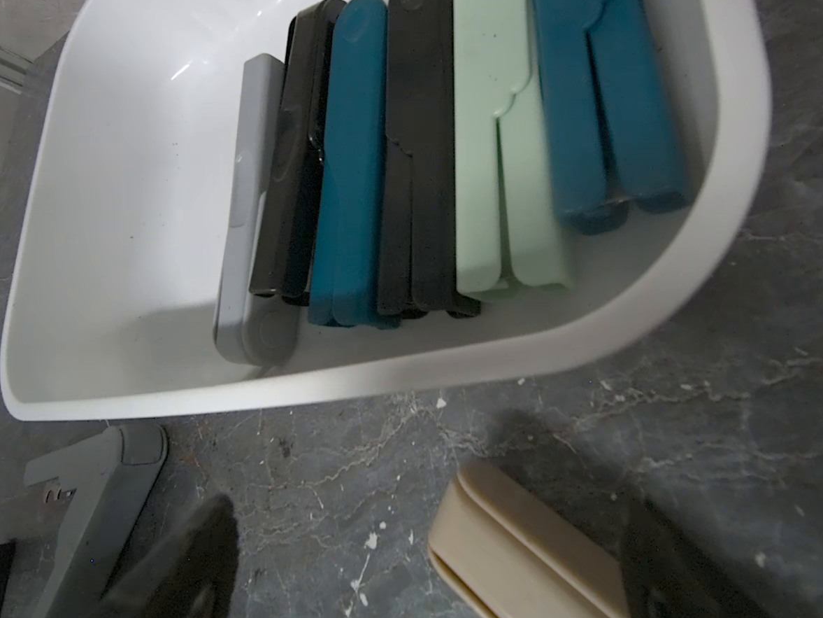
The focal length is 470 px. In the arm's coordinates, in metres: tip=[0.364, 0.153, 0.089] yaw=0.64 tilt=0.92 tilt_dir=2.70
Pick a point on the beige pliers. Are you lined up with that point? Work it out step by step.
Beige pliers: at (528, 570)
Where the gripper would land, going straight down: (559, 478)
Gap right in the image ≈ -0.001 m
Gap up in the image ≈ -0.020 m
Image right, in the arm's axes = (cos(yaw), sin(yaw)) = (cos(0.64), sin(0.64)) = (0.802, 0.597)
Image up, in the arm's axes = (-sin(yaw), cos(yaw)) = (-0.597, 0.802)
Move = gap right × image right + gap up × image up = -0.001 × (0.802, 0.597) + (-0.020) × (-0.597, 0.802) = (0.011, -0.017) m
New position = tip + move = (0.364, 0.153) + (0.011, -0.017) = (0.375, 0.136) m
Distance to move = √(0.011² + (-0.017)²) = 0.02025 m
Lined up (within 0.02 m)? 0.02025 ≥ 0.02, so no
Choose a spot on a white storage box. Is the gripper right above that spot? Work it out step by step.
White storage box: at (730, 120)
Where the gripper would land, going straight down: (559, 478)
Gap right in the image ≈ 0.062 m
Gap up in the image ≈ 0.066 m
Image right, in the arm's axes = (cos(yaw), sin(yaw)) = (cos(0.64), sin(0.64)) = (0.802, 0.597)
Image up, in the arm's axes = (-sin(yaw), cos(yaw)) = (-0.597, 0.802)
Move = gap right × image right + gap up × image up = 0.062 × (0.802, 0.597) + 0.066 × (-0.597, 0.802) = (0.010, 0.090) m
New position = tip + move = (0.364, 0.153) + (0.010, 0.090) = (0.374, 0.243) m
Distance to move = √(0.010² + 0.090²) = 0.091 m
Lined up (within 0.02 m)? 0.091 ≥ 0.02, so no
